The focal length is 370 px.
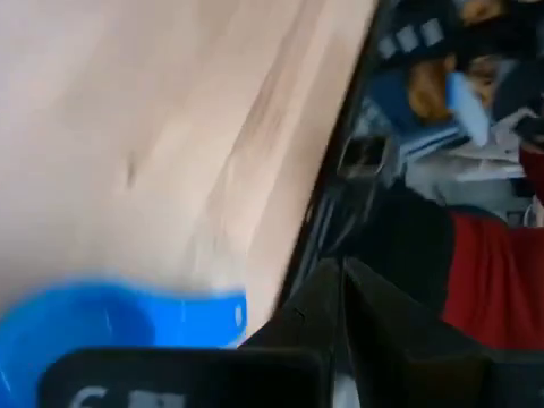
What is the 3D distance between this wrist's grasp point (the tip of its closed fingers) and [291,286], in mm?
193

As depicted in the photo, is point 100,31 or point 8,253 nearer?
point 8,253

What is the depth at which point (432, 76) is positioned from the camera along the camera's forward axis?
102.2 centimetres

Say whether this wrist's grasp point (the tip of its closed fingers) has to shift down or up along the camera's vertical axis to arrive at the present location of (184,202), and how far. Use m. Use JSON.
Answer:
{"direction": "up", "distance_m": 0.021}

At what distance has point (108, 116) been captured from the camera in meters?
0.20

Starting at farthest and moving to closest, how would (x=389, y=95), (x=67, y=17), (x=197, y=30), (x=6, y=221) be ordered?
(x=389, y=95) > (x=197, y=30) > (x=67, y=17) > (x=6, y=221)

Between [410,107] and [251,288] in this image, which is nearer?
[251,288]

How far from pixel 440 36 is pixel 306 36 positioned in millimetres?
436

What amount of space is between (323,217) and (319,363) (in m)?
0.30

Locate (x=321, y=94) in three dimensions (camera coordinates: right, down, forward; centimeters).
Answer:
(4.6, -10.1, 33.8)

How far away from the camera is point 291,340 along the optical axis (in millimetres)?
60

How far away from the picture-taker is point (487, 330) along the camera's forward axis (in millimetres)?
480

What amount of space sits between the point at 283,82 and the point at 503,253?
45.3 centimetres

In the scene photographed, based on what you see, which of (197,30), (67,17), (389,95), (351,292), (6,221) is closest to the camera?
(351,292)

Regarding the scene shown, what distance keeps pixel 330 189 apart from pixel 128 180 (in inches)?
7.21

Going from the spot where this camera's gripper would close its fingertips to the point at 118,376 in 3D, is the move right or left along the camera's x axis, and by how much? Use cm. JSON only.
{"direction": "left", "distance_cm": 3.5}

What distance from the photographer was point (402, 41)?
66.6 cm

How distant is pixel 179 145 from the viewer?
0.23 meters

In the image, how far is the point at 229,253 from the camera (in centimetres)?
25.0

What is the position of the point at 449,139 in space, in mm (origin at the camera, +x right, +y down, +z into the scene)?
(554, -200, 1103)

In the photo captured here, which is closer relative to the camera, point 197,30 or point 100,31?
point 100,31

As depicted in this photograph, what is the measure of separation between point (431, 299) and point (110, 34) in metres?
0.48

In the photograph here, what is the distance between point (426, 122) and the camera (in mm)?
1162

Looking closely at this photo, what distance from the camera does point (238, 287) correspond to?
0.26 metres

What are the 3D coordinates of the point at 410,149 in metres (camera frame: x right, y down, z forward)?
(0.456, -0.181, 1.172)

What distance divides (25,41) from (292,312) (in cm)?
17.6

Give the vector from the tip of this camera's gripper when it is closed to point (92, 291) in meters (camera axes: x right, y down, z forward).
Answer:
(-0.094, 0.016, 0.050)
